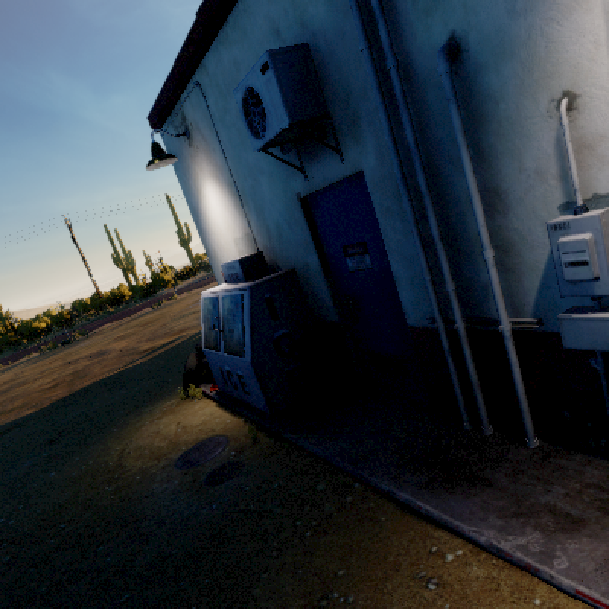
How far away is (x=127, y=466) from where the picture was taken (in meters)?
6.13

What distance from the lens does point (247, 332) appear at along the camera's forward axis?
5526mm

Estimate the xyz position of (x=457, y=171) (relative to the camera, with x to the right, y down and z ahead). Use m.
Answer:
(0.99, -0.84, 3.29)

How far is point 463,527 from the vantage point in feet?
9.11

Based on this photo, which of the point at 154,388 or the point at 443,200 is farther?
the point at 154,388

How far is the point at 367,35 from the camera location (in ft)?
11.3

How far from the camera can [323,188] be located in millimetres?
4745

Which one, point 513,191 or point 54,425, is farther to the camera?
point 54,425

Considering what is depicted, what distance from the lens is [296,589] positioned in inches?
113

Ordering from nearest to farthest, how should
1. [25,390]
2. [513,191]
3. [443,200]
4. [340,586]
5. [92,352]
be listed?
[340,586] → [513,191] → [443,200] → [25,390] → [92,352]

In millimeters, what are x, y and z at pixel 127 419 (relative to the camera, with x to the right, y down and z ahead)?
(-3118, 2038, 8320)

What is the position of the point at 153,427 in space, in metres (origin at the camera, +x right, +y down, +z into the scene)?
(-2.30, 1.87, 7.16)

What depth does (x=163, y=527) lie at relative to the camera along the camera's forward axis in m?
4.21

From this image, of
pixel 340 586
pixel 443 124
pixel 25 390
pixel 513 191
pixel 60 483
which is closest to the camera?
pixel 340 586

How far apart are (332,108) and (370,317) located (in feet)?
6.26

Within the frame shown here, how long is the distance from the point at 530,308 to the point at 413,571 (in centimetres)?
178

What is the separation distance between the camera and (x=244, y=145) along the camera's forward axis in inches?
225

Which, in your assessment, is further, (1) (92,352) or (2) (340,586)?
(1) (92,352)

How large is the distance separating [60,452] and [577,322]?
8234 millimetres

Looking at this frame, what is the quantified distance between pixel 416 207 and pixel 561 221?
1.21 m

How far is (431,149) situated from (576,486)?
2316mm

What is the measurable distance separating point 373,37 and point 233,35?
2095mm

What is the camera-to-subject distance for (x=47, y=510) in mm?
5697
